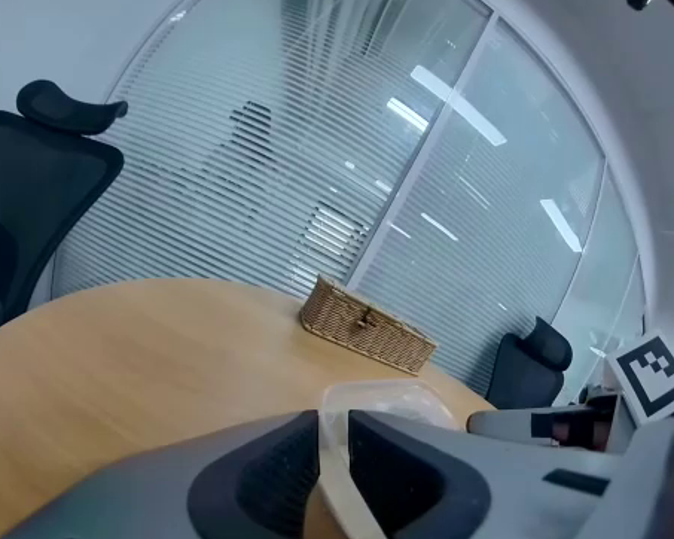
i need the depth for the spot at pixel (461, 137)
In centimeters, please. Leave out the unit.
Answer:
74.5
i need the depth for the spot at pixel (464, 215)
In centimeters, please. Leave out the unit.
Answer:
78.9
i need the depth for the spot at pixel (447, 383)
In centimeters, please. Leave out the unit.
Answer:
55.5
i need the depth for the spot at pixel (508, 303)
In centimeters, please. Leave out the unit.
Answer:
88.5
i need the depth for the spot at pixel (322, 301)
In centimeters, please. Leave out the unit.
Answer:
41.1
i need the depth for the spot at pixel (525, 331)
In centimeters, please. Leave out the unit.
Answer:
93.6
